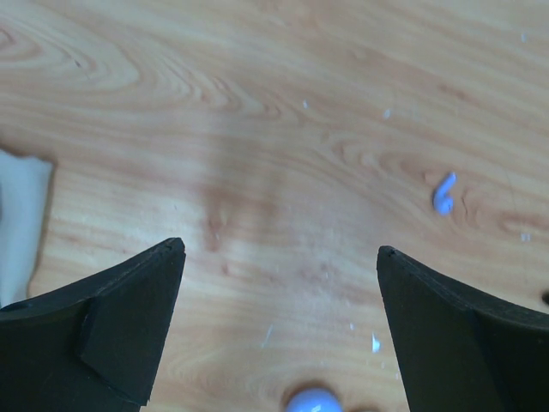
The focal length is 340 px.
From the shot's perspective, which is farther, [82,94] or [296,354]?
[296,354]

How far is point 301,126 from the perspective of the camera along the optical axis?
25.3 cm

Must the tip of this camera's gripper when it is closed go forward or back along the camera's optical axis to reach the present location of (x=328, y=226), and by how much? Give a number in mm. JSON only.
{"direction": "forward", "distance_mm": 116}

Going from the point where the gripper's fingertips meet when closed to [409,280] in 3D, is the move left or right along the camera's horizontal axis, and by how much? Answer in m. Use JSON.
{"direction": "right", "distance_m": 0.044}

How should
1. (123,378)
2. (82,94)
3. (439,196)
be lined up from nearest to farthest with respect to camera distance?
1. (123,378)
2. (82,94)
3. (439,196)

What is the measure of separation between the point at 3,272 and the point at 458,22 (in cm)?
37.9

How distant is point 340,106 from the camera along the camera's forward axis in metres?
0.25

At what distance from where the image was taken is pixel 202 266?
0.850ft

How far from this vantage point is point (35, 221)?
9.15 inches

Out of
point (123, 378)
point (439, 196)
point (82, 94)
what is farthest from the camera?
point (439, 196)

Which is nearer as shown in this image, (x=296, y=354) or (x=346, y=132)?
(x=346, y=132)

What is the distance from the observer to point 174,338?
0.27 m

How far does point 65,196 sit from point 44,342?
211 mm

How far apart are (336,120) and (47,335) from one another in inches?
9.02

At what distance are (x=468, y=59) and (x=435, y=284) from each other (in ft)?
0.78

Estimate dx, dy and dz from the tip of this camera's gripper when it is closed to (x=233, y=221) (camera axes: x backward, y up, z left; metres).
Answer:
(-0.108, 0.009, 0.034)

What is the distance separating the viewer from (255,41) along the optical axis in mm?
240

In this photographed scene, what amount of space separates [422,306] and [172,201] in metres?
0.20

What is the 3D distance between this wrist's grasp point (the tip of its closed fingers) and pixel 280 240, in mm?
114

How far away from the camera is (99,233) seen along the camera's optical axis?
0.25m

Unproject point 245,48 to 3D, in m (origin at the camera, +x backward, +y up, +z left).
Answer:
(-0.240, 0.116, 0.025)

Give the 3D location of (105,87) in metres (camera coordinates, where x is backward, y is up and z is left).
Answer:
(-0.234, 0.085, 0.123)

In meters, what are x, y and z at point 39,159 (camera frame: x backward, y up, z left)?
(-0.224, 0.034, 0.163)

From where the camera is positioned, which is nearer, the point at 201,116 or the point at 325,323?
the point at 201,116

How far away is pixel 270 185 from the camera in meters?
0.26

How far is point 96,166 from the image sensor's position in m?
0.24

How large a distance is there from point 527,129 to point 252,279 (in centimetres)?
25.7
